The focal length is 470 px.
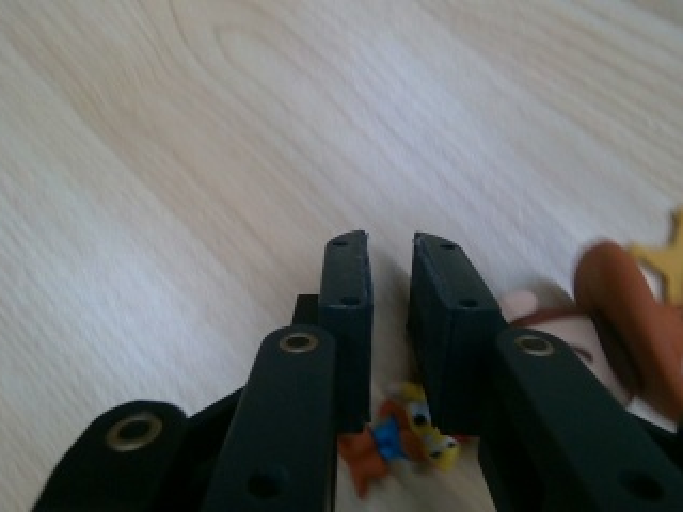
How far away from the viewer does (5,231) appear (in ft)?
0.405

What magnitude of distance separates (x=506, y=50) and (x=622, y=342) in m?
0.085

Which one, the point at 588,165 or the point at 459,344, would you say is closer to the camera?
the point at 459,344

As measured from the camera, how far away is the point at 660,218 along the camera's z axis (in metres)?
0.113

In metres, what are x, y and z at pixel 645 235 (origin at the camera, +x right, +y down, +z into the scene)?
(0.075, -0.005, 0.112)

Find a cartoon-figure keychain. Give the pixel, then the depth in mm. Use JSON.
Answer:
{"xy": [645, 321], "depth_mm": 85}

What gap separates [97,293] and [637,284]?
12.5 cm

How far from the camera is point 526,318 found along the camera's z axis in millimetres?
106

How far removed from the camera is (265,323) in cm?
11.3

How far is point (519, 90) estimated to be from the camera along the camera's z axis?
0.408ft

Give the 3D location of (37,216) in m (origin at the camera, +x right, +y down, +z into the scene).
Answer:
(-0.080, -0.010, 0.124)

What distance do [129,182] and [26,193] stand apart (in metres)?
0.028

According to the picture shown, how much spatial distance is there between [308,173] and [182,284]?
0.140 ft

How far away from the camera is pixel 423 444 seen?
0.097 metres

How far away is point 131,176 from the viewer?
0.125 metres

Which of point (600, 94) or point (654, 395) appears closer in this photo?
point (654, 395)

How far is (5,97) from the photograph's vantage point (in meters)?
0.134

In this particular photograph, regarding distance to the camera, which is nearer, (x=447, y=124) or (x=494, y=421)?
(x=494, y=421)
